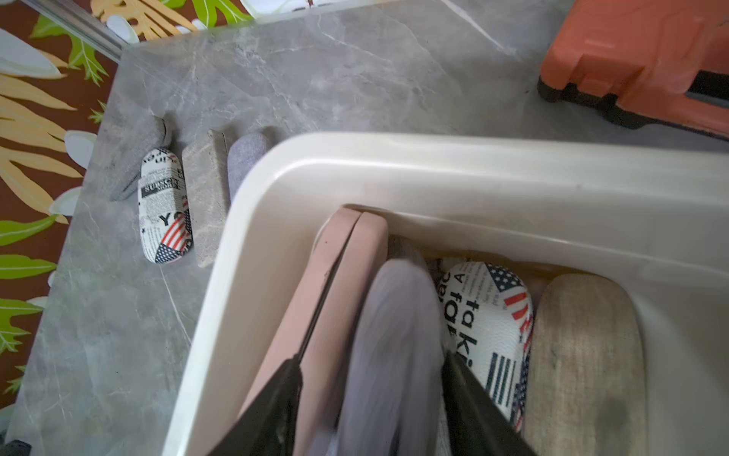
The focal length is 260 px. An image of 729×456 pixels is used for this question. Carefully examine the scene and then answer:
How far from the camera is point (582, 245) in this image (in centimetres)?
11.1

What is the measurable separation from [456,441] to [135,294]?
47.6cm

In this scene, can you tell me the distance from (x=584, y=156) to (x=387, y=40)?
31.0cm

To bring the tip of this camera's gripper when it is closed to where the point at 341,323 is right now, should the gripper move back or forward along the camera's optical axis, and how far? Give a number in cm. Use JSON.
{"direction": "forward", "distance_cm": 2.1}

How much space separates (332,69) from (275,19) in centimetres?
15.6

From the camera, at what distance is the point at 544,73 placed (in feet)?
0.706

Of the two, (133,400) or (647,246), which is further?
(133,400)

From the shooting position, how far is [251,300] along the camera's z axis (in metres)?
0.118

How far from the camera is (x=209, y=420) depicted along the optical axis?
0.109m

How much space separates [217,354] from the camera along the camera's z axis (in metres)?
0.108

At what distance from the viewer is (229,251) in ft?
0.363

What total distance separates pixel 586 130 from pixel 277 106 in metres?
0.349

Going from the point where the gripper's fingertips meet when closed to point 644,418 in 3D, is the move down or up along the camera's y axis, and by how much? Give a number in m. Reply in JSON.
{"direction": "down", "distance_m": 0.044}

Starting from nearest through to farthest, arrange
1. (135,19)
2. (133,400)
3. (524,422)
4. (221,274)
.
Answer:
(221,274) < (524,422) < (133,400) < (135,19)

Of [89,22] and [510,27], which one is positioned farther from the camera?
[89,22]

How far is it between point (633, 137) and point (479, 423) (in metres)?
0.273

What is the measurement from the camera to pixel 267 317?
12.7 cm

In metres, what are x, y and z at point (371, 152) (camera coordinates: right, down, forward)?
(0.003, -0.026, 0.096)

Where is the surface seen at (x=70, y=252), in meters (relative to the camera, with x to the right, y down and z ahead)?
(-0.524, 0.041, 0.457)

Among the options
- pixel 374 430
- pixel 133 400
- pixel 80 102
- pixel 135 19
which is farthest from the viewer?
pixel 80 102

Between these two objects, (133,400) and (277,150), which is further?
(133,400)

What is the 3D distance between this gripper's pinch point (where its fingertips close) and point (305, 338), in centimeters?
3.3

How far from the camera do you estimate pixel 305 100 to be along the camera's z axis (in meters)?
0.338

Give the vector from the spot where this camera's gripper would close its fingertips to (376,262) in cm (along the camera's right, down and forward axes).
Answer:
(0.6, -3.4, 3.8)

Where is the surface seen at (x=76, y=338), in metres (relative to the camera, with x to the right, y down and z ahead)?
(-0.460, 0.167, 0.410)

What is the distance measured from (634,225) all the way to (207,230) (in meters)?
0.361

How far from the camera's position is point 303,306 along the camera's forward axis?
12.1 centimetres
